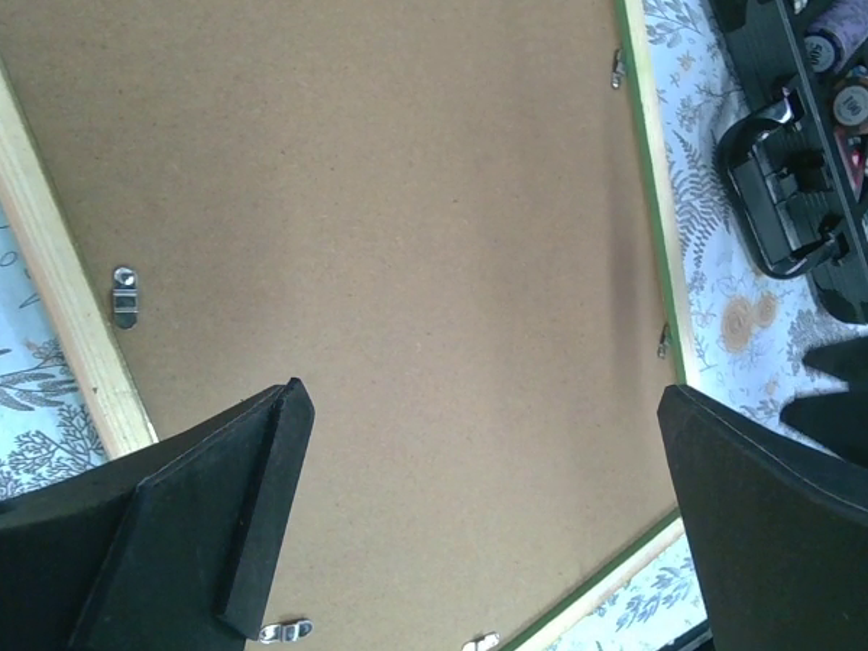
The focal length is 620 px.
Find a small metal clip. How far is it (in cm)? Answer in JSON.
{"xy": [125, 295], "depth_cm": 23.5}
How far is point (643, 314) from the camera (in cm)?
40.6
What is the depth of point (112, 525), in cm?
7.3
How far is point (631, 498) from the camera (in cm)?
41.8
